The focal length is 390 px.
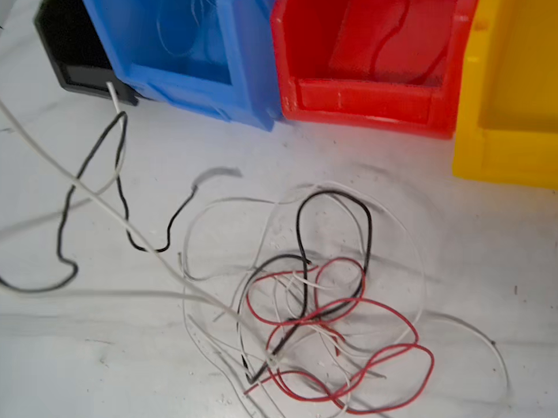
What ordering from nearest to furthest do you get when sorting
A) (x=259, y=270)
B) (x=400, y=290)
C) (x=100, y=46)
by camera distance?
(x=400, y=290) → (x=259, y=270) → (x=100, y=46)

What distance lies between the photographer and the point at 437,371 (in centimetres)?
23.0

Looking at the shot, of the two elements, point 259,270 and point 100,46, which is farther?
point 100,46

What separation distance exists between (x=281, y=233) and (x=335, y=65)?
0.134m

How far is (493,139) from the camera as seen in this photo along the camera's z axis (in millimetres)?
211

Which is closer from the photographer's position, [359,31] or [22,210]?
[359,31]

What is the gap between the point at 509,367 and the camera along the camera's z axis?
0.708 ft

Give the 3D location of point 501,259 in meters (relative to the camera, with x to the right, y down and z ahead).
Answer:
(0.135, 0.029, 0.232)

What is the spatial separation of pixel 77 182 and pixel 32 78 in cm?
20.1

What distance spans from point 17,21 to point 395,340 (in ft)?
2.184

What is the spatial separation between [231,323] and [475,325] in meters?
0.171

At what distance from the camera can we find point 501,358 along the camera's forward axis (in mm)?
219

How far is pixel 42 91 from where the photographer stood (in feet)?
1.650

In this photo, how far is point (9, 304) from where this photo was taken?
42.0 cm

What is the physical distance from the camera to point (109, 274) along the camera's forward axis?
14.44 inches

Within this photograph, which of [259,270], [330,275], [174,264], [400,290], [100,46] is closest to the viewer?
[400,290]

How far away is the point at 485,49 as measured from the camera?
19.2cm

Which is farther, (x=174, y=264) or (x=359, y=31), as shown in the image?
(x=174, y=264)

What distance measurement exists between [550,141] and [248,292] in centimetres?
21.3

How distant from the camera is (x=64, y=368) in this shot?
361mm

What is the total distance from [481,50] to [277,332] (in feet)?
0.675

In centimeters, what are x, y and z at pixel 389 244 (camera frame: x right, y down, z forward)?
(7.5, 2.3, 26.3)

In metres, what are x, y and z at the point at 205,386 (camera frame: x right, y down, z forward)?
(-0.057, 0.128, 0.293)
